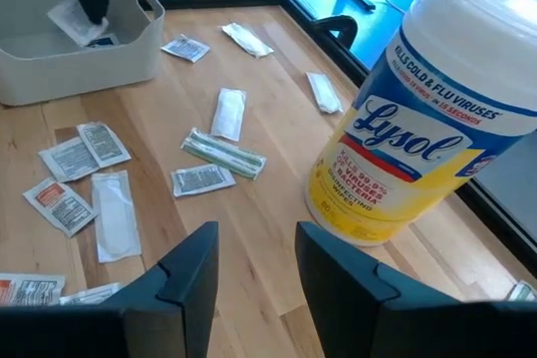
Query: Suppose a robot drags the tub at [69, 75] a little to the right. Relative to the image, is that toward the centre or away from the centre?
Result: Toward the centre
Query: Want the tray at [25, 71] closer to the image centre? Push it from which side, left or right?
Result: Left
